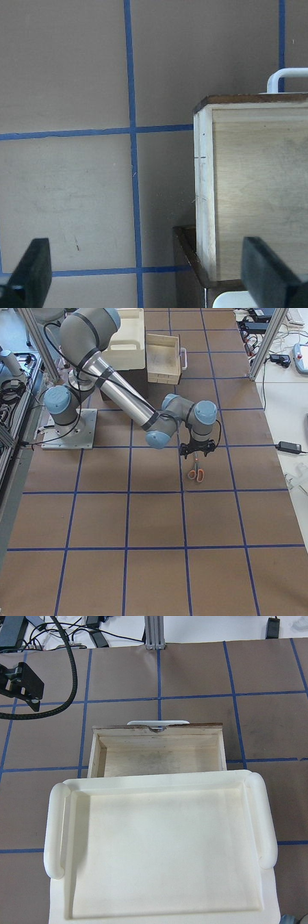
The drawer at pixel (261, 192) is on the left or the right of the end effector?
right

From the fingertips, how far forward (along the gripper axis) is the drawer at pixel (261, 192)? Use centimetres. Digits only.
24.6

